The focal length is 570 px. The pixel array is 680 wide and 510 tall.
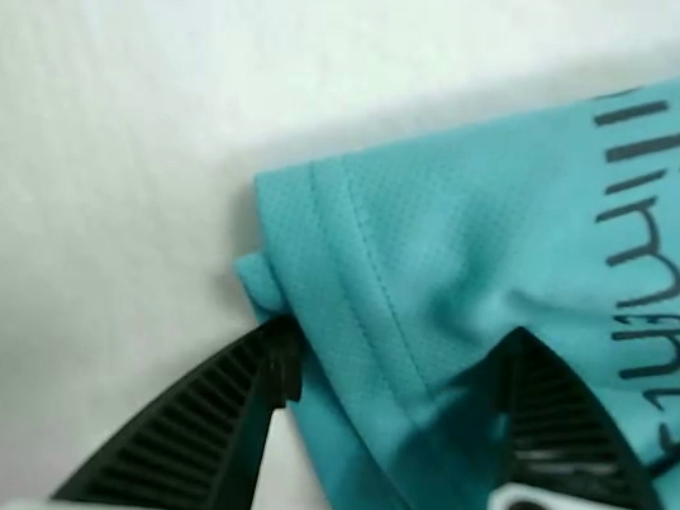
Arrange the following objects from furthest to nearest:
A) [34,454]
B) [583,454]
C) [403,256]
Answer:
[34,454] → [403,256] → [583,454]

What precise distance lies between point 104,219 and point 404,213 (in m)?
0.066

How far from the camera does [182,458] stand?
0.283 ft

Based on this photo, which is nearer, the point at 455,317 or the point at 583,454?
the point at 583,454

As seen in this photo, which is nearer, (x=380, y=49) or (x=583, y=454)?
(x=583, y=454)

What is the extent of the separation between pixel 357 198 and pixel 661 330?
0.077 metres

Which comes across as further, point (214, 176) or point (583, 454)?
point (214, 176)

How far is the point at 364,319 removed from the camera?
0.111 metres

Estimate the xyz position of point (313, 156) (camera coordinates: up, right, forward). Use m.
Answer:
(0.021, -0.006, 0.122)

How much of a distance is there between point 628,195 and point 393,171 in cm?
4.4

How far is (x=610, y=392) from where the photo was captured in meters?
0.135

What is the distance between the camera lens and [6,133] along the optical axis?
4.64 inches

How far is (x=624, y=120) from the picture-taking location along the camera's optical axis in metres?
0.117

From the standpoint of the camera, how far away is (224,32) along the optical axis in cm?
11.4

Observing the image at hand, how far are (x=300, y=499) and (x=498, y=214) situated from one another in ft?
0.291

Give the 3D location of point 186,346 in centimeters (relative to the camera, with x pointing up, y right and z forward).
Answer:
(-2.1, -3.5, 13.1)

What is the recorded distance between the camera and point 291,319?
0.119 metres

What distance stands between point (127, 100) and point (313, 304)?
5.7 cm

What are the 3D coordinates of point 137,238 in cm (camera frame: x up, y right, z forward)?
(0.4, -4.5, 12.5)

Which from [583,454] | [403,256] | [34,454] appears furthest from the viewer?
[34,454]

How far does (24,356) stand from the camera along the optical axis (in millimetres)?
132

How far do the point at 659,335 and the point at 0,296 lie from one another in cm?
14.8

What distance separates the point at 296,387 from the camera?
0.373 feet
